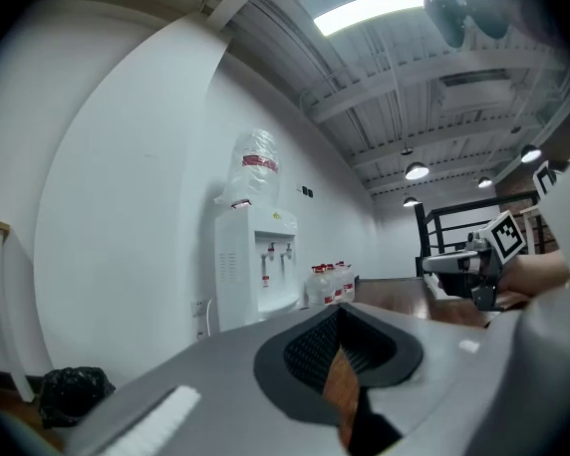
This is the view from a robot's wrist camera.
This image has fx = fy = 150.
depth of pixel (394, 133) (meters): 2.70
distant one of pixel (316, 202), pixel (410, 251): pixel (410, 251)
the dispenser at (255, 269) depth value (meters): 0.56
pixel (183, 278) camera depth (meters): 0.69
the dispenser at (255, 269) to pixel (316, 202) straight line (meters): 1.52
